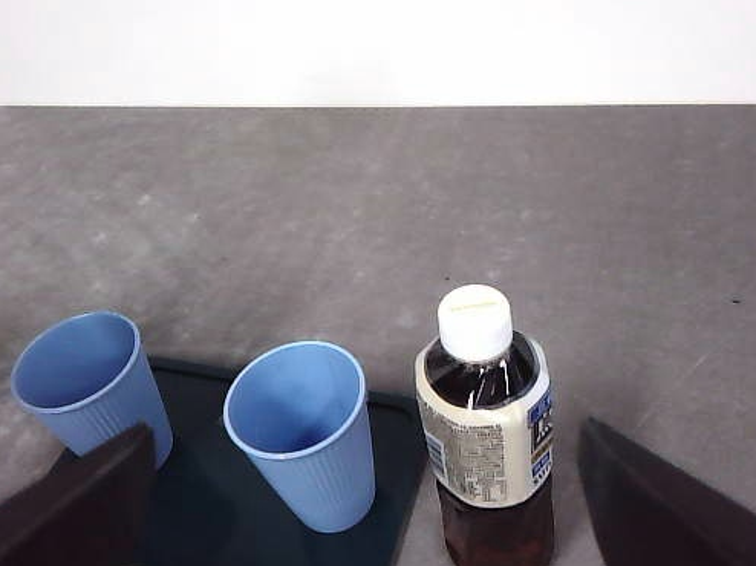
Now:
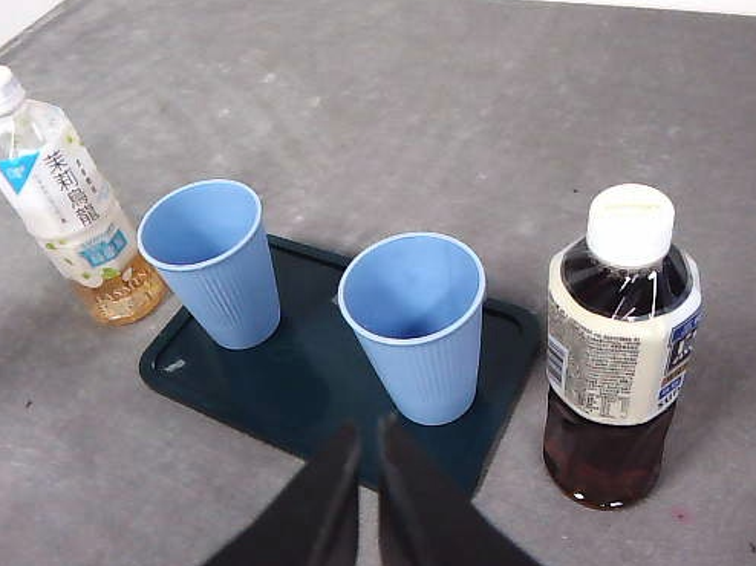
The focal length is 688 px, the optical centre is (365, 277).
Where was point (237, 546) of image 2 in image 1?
on the gripper
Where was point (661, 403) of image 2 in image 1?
[536, 479]
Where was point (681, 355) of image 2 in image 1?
[543, 433]
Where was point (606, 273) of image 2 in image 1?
[462, 368]
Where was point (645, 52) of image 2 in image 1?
[492, 146]
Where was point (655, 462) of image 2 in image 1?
[547, 535]
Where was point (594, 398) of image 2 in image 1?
[474, 485]
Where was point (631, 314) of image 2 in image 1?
[489, 403]
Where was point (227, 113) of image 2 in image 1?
[104, 239]
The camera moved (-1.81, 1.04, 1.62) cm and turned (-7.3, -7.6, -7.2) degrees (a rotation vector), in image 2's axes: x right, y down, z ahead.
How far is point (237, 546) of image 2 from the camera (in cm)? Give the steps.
Match in image 1: it moves with the camera, so can't triangulate
Depth by eye ≈ 8.1 cm
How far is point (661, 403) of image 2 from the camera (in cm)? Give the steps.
Match in image 1: (536, 479)
Lens distortion: small
With the camera's turn undone = (536, 479) rotated by (7.3, 7.6, 7.2) degrees = (608, 418)
Parallax in x = 608 - 661 = -53 px
Pixels from centre = 608 - 365 = 243 px
Depth = (focal length · move right - pixels from centre · move ahead) / parallax = (688 · (-1.81) - 243 · 1.62) / (-53) = (-1245.28 - 393.66) / (-53) = -1638.94 / (-53) = 30.9 cm
